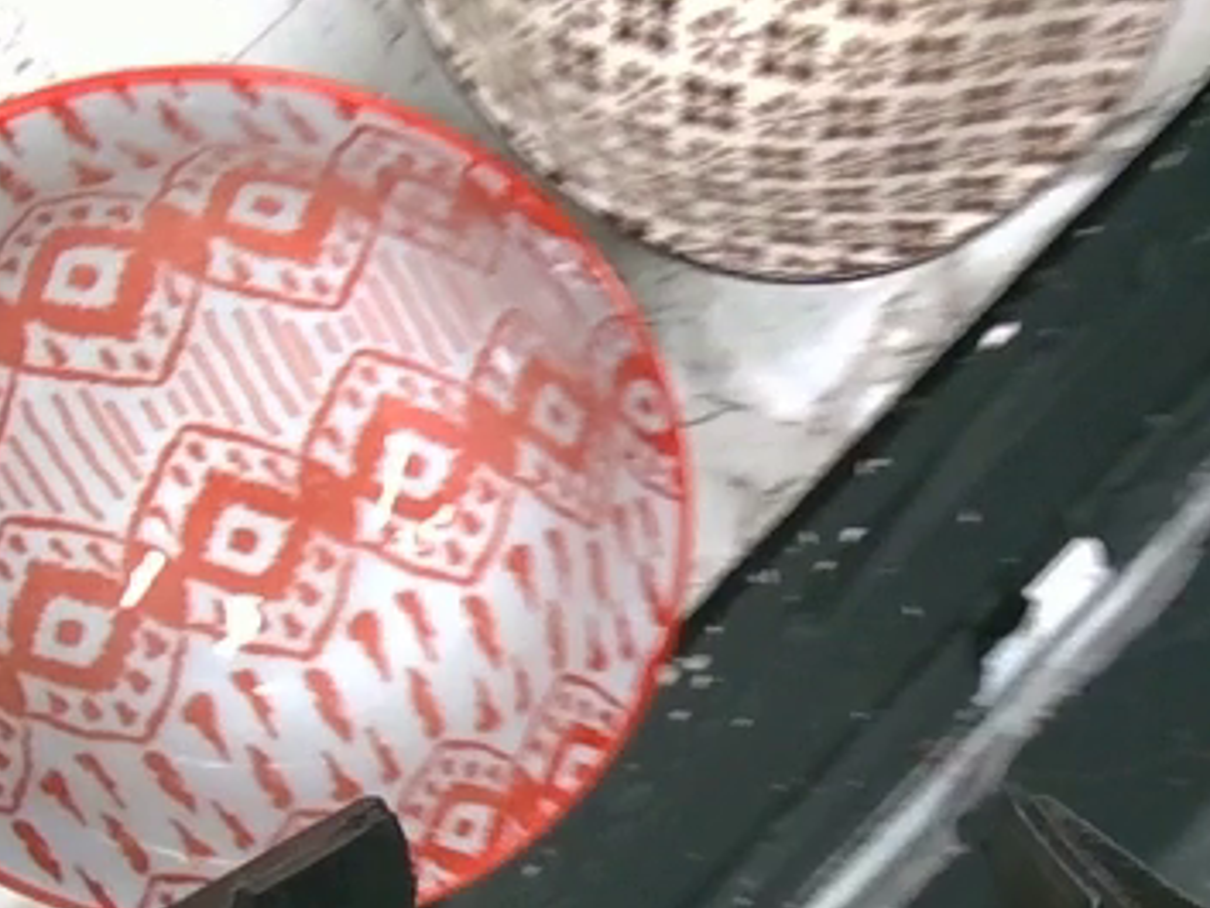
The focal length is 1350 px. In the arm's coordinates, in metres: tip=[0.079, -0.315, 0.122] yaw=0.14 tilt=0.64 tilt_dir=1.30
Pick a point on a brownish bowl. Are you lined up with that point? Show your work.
Brownish bowl: at (783, 25)
Where the gripper would land, going straight down: (595, 668)
Error right in the image: about 0.041 m
Error up in the image: about 0.096 m
Image right, in the arm's axes = (cos(yaw), sin(yaw)) = (cos(0.14), sin(0.14)) = (0.990, 0.140)
Image up, in the arm's axes = (-sin(yaw), cos(yaw)) = (-0.140, 0.990)
Move = error right * image right + error up * image up = 0.041 * (0.990, 0.140) + 0.096 * (-0.140, 0.990) = (0.027, 0.101) m
Goal = tip + move = (0.079, -0.315) + (0.027, 0.101) = (0.106, -0.214) m
Distance to move = sqrt(0.027^2 + 0.101^2) = 0.105 m
Lined up (within 0.02 m)? 0.105 >= 0.02, so no
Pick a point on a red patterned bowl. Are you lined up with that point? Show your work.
Red patterned bowl: at (217, 488)
Where the gripper would land, going straight down: (595, 668)
Error right in the image: about -0.054 m
Error up in the image: about 0.024 m
Image right, in the arm's axes = (cos(yaw), sin(yaw)) = (cos(0.14), sin(0.14)) = (0.990, 0.140)
Image up, in the arm's axes = (-sin(yaw), cos(yaw)) = (-0.140, 0.990)
Move = error right * image right + error up * image up = -0.054 * (0.990, 0.140) + 0.024 * (-0.140, 0.990) = (-0.057, 0.016) m
Goal = tip + move = (0.079, -0.315) + (-0.057, 0.016) = (0.022, -0.299) m
Distance to move = sqrt((-0.057)^2 + 0.016^2) = 0.059 m
Lined up (within 0.02 m)? 0.059 >= 0.02, so no
